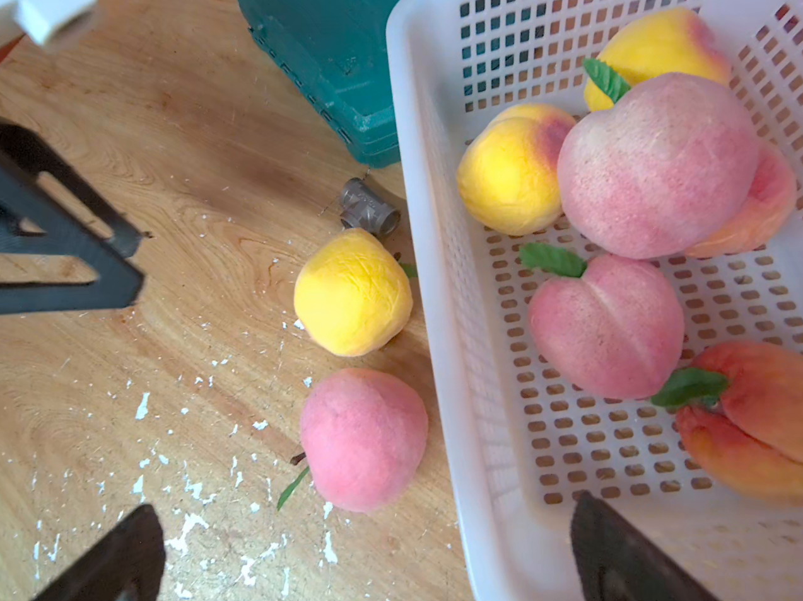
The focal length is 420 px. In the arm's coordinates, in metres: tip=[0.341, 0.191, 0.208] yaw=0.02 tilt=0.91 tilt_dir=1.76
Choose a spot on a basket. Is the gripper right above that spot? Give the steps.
Basket: pixel (437, 339)
Spot straight below the gripper: (436, 506)
Gap right in the picture ≈ 0.011 m
Gap up in the picture ≈ 0.068 m
Picture right, in the arm's axes = (cos(yaw), sin(yaw)) = (cos(0.02), sin(0.02)) = (1.000, 0.020)
Picture up, in the arm's axes = (-sin(yaw), cos(yaw)) = (-0.020, 1.000)
Move = gap right × picture right + gap up × picture up = 0.011 × (1.000, 0.020) + 0.068 × (-0.020, 1.000) = (0.010, 0.068) m
Target = tip + move = (0.341, 0.191) + (0.010, 0.068) = (0.351, 0.259) m
Distance to move = √(0.010² + 0.068²) = 0.069 m
Lined up (within 0.02 m)? 0.069 ≥ 0.02, so no
